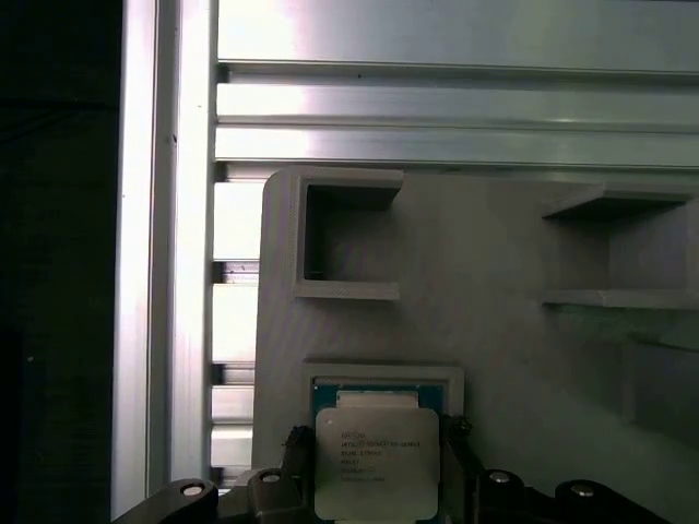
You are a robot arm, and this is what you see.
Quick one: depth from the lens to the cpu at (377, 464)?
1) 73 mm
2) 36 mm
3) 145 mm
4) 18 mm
3
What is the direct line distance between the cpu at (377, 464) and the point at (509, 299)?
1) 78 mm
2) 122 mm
1
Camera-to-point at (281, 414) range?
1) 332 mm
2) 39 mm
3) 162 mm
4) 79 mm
3
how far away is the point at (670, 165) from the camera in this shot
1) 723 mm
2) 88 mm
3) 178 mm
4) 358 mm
3
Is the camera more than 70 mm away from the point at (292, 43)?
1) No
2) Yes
2
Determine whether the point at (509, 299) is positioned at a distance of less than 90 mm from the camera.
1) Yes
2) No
2
